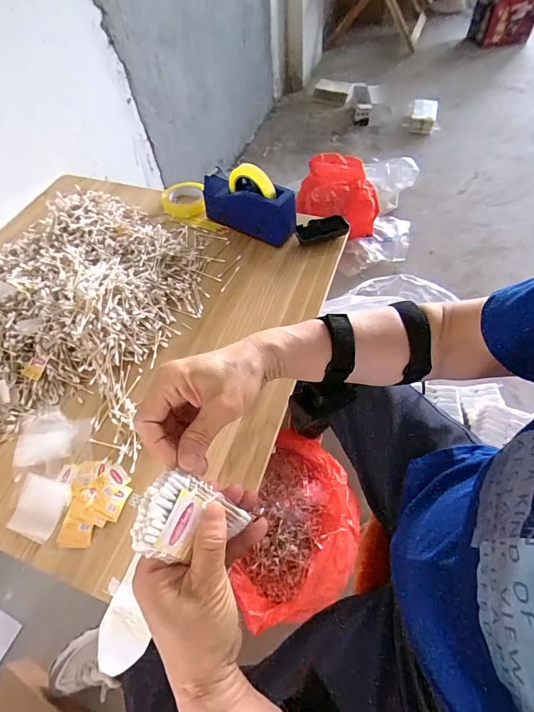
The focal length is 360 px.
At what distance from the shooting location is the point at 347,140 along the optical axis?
186.8cm

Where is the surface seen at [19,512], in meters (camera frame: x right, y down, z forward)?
(-0.363, 0.229, 0.528)

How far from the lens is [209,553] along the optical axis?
0.801ft

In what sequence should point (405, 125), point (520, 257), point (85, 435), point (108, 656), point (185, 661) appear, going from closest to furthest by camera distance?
1. point (185, 661)
2. point (108, 656)
3. point (85, 435)
4. point (520, 257)
5. point (405, 125)

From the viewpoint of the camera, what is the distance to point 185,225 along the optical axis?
85.4 centimetres

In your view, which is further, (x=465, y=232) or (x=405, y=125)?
(x=405, y=125)

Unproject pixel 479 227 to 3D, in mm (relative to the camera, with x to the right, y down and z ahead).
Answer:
(877, -528, 1483)

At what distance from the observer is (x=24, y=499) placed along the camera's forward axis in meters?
0.534

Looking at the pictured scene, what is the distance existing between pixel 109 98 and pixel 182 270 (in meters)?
0.701

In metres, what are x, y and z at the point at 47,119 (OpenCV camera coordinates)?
(-0.595, -0.638, 0.972)

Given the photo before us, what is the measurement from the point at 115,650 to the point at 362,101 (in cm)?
207.2

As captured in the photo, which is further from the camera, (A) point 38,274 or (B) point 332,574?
(B) point 332,574

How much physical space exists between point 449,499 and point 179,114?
1583 mm

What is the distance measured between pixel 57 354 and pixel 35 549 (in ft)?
1.034

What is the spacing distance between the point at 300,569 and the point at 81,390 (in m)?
0.619

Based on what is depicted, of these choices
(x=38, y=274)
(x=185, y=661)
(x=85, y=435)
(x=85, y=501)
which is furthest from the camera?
(x=38, y=274)

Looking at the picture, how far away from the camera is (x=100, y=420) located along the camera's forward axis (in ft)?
1.958

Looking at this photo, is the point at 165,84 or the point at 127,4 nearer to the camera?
the point at 127,4

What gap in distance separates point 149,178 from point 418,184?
114.2 cm

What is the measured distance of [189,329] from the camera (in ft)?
2.274

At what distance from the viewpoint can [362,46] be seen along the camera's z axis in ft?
6.687

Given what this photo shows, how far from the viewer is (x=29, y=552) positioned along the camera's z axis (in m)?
0.498

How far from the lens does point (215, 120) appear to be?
5.434ft
